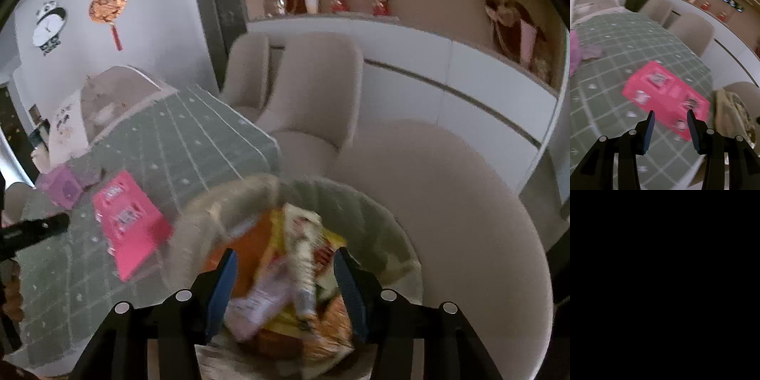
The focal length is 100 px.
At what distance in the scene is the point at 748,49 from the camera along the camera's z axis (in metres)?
0.624

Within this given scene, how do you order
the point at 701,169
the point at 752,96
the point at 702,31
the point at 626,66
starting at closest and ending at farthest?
the point at 701,169 < the point at 626,66 < the point at 752,96 < the point at 702,31

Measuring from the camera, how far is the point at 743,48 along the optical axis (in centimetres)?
66.2

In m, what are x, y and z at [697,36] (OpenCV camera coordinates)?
(0.277, -0.503, 0.737)

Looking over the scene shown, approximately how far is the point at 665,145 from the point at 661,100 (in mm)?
91

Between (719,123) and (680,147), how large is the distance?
13.0 centimetres

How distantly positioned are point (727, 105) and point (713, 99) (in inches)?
2.55

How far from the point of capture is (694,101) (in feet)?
0.706

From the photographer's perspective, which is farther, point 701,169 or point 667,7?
point 667,7

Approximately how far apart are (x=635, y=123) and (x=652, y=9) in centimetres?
115.8

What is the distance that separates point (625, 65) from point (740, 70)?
40.64 inches

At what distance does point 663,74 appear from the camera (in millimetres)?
222

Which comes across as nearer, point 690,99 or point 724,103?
point 690,99

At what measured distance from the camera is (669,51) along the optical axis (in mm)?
348

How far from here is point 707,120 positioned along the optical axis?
249mm

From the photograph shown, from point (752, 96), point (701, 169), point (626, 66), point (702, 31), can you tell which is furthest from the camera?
point (702, 31)

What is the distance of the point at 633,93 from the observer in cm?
19.8

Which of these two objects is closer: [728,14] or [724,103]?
[724,103]

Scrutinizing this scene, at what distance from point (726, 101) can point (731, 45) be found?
827mm

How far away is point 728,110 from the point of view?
0.774ft

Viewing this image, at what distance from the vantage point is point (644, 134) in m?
0.078

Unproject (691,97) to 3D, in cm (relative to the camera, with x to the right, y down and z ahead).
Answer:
(5.9, 0.6, 21.9)

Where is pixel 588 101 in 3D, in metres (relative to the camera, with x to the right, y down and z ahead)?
(-0.156, 0.016, 0.162)
